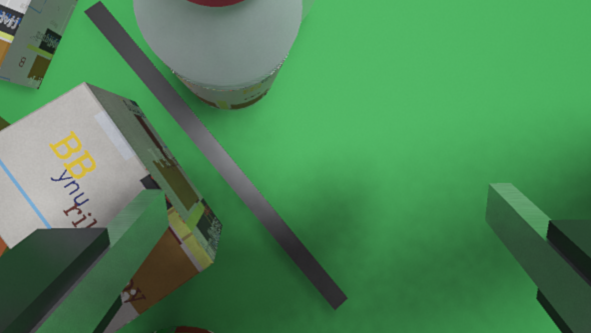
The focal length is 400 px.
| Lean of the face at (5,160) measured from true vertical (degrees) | 90 |
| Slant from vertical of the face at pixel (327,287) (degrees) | 90 |
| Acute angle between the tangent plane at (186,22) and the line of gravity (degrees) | 24 |
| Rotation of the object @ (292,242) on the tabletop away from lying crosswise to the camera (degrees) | 51 |
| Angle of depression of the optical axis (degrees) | 82 |
